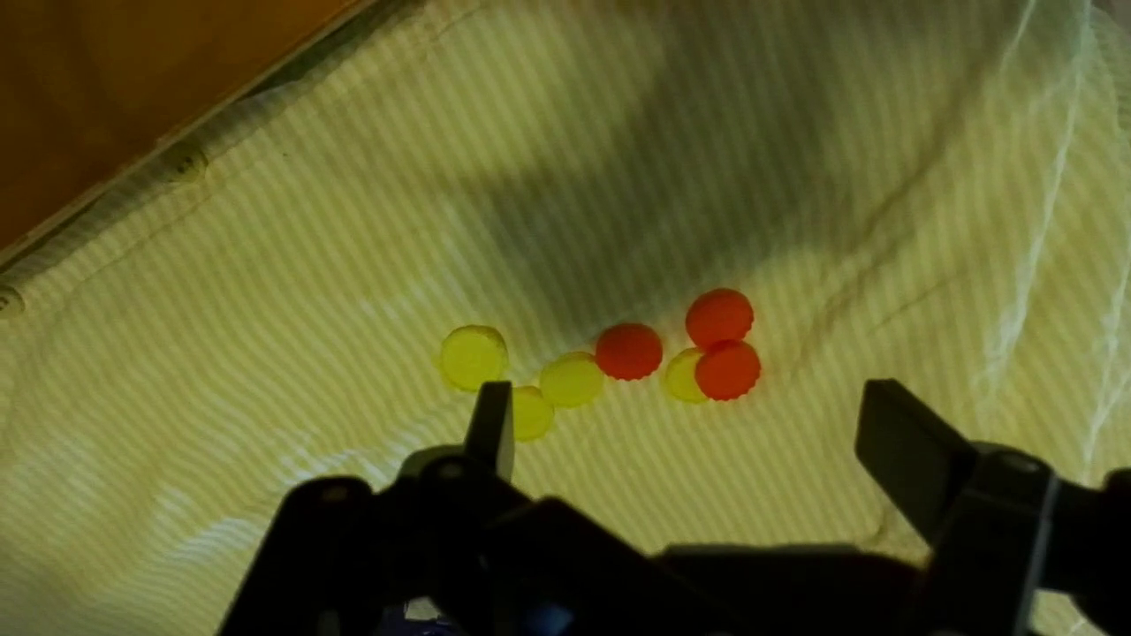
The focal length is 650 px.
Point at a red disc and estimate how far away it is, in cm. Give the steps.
Location: (728, 372)
Edge pixels: (700, 387), (757, 356)
Apparent span = √((757 - 700)² + (387 - 356)²) = 65 px
Actual span ≈ 3.1 cm
Depth = focal length · actual span / apparent span = 650 · 3.1 / 65 = 31.0 cm
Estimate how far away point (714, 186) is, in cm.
27.2
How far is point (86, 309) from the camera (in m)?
0.29
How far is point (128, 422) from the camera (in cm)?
31.4
